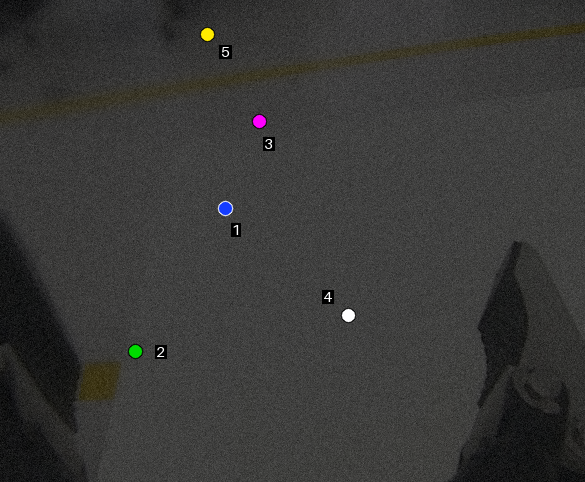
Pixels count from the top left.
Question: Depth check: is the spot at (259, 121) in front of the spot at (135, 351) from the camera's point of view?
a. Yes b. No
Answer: b

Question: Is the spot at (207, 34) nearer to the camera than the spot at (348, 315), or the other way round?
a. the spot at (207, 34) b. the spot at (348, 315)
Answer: b

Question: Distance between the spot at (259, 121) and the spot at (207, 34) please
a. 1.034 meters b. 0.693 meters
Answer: a

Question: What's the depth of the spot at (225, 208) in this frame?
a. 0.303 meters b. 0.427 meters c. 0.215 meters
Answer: b

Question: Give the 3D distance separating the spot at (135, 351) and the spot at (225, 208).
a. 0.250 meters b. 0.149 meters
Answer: b

